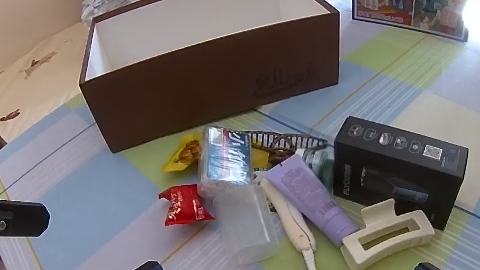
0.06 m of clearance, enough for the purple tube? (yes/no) Yes.
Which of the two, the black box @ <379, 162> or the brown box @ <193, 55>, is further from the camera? The brown box.
